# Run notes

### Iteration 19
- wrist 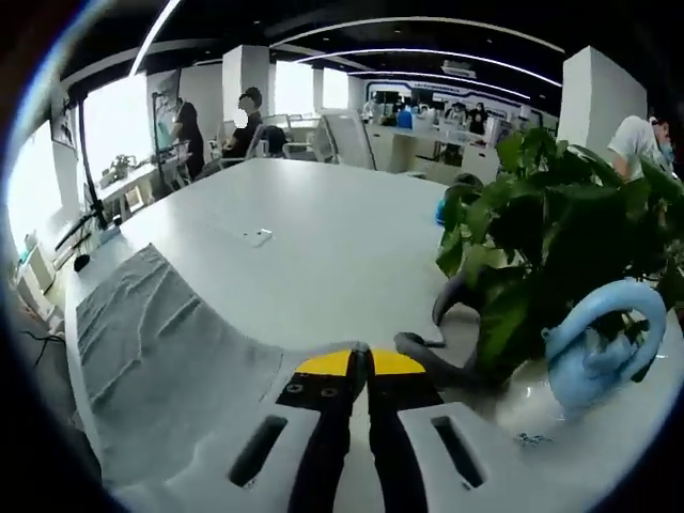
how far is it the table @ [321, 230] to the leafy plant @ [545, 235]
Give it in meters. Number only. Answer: 0.43
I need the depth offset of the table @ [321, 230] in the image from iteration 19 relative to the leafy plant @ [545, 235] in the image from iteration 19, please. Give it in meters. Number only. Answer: 0.37
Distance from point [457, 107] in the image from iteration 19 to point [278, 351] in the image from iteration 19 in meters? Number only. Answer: 6.45

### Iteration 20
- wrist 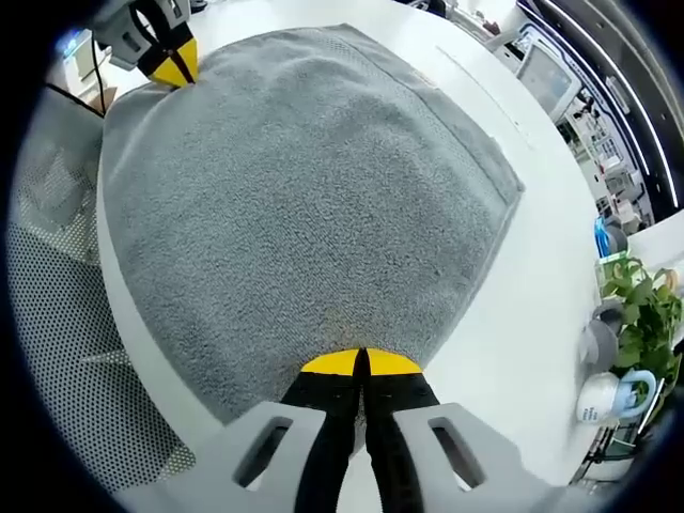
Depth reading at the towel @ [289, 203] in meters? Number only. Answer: 0.12

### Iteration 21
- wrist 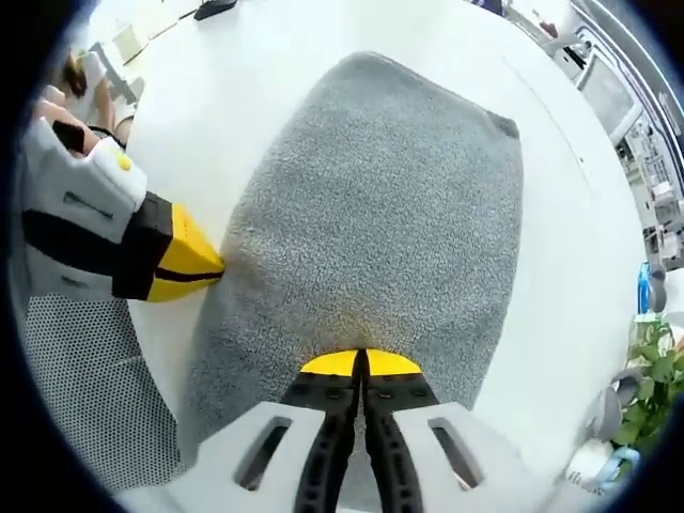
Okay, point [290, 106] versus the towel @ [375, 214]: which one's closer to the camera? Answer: towel @ [375, 214]
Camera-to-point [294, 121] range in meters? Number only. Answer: 0.14
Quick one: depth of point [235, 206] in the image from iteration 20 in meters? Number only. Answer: 0.11

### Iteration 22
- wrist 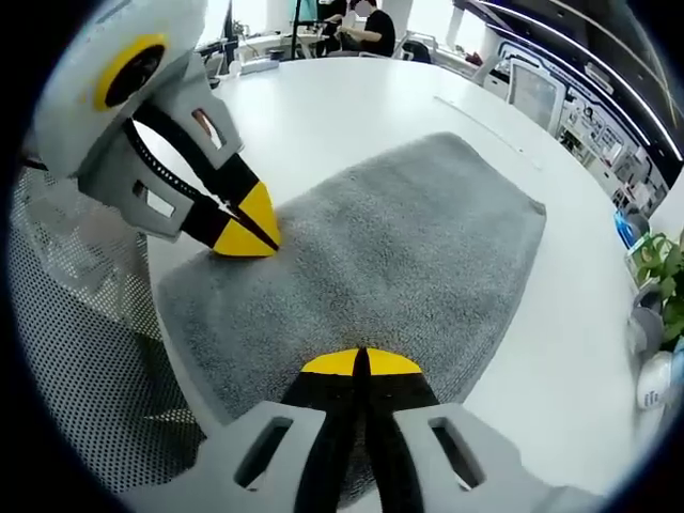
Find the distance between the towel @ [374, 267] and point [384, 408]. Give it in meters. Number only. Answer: 0.10
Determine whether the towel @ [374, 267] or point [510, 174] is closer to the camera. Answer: towel @ [374, 267]
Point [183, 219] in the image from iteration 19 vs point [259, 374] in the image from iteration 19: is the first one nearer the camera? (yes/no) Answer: no
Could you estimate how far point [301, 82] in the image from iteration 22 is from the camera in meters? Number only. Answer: 0.37
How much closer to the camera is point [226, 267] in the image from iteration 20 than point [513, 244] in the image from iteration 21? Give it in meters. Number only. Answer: 0.04
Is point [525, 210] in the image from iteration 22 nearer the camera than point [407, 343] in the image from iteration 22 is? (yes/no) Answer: no
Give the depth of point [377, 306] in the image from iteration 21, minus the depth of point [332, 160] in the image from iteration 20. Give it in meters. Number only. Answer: -0.02
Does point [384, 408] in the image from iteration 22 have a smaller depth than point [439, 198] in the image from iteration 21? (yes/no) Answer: yes
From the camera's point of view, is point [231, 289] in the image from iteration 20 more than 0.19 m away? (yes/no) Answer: no
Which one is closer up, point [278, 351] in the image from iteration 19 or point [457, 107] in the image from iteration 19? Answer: point [278, 351] in the image from iteration 19
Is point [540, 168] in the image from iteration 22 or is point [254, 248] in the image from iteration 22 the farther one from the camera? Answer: point [540, 168] in the image from iteration 22
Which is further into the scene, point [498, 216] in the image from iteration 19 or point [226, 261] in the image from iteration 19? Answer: point [226, 261] in the image from iteration 19
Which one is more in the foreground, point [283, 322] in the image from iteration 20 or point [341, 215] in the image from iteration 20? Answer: point [283, 322] in the image from iteration 20
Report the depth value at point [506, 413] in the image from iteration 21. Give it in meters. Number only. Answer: 0.12
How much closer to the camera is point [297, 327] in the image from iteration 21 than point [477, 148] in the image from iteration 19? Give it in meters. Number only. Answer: 1.81
